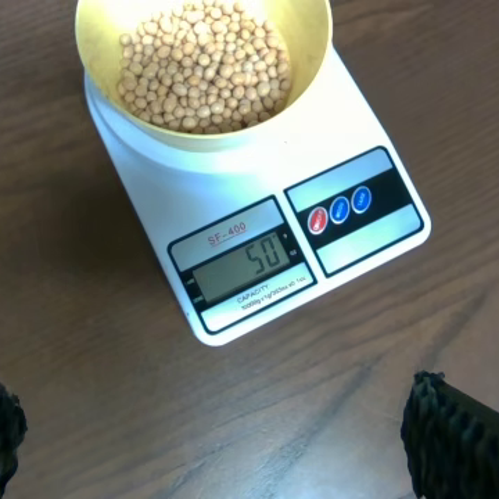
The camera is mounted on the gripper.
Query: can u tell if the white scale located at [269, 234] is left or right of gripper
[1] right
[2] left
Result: 1
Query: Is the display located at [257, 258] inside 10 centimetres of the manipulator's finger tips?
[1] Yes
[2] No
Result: 2
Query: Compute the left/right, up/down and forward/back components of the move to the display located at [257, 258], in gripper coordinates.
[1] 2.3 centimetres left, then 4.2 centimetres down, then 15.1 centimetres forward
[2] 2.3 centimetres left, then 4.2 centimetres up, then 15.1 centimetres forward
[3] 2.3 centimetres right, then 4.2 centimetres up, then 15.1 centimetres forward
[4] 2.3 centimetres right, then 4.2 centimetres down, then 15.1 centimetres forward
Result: 4
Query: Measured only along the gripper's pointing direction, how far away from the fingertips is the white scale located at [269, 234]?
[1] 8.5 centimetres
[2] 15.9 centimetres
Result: 2
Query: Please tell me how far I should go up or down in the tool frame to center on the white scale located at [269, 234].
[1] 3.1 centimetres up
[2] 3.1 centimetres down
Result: 2
